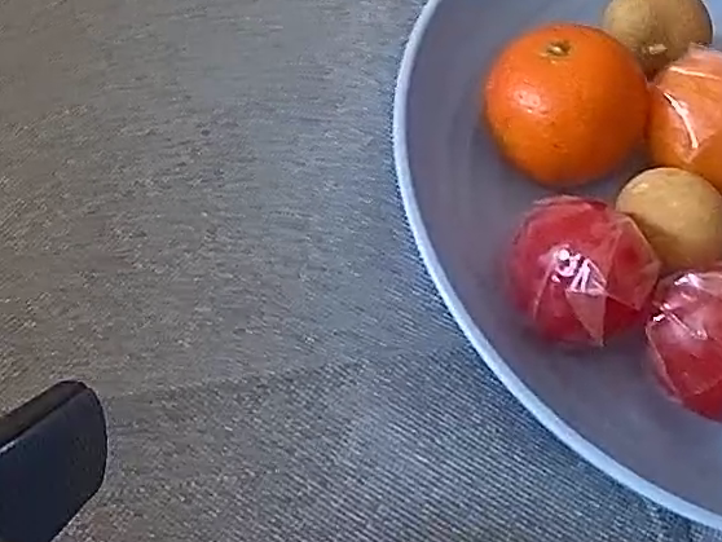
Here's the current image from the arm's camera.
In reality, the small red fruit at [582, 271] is 31 millimeters wide.
